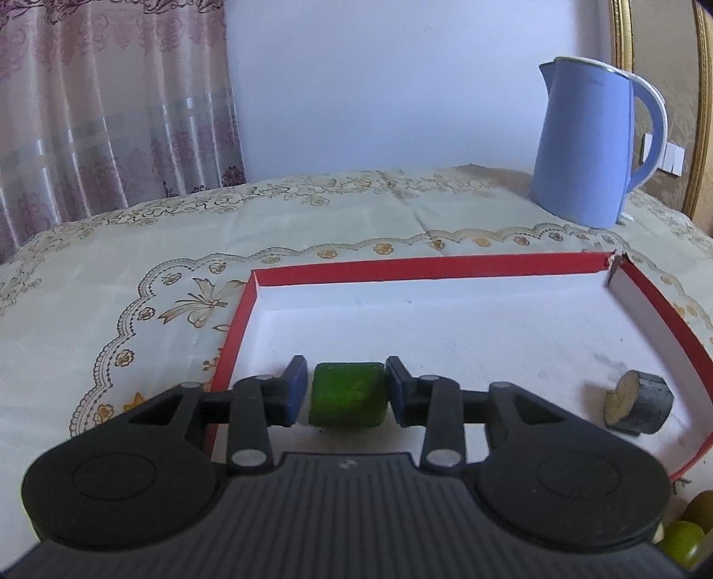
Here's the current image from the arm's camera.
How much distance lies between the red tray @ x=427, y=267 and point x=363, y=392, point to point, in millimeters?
122 mm
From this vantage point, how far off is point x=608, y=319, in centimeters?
21.0 cm
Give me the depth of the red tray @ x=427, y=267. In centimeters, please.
23.3 cm
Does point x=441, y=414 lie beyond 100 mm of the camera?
no
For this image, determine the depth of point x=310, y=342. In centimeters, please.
21.3 cm
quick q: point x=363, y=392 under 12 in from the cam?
yes
